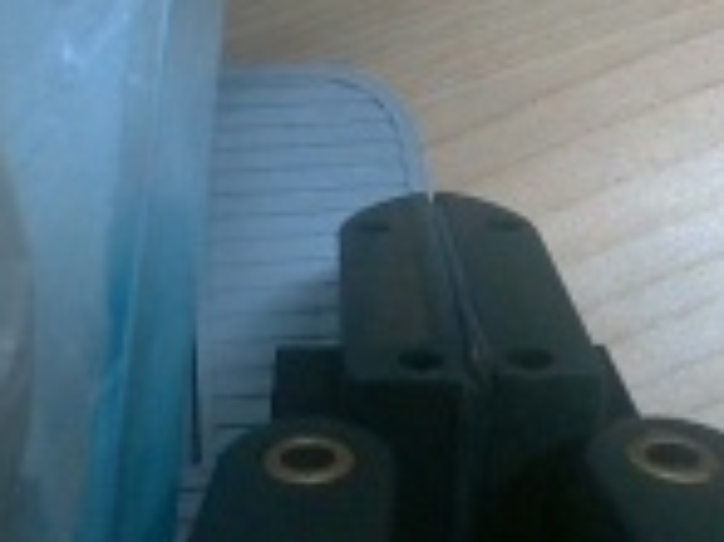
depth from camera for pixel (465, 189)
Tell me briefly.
From the viewpoint of this photo, pixel (465, 189) is 14.3 cm away.

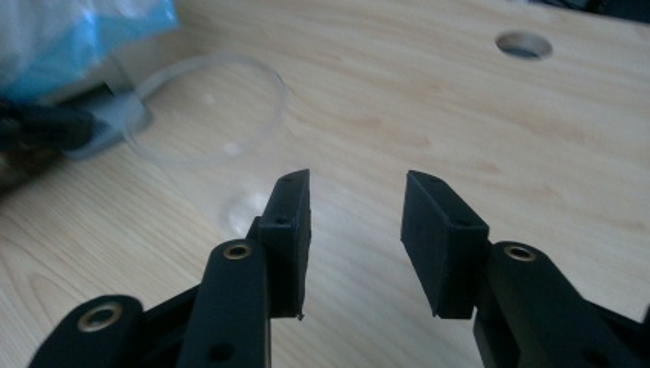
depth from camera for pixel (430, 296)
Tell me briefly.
From the viewpoint of this photo, pixel (430, 296) is 8.4 cm away.

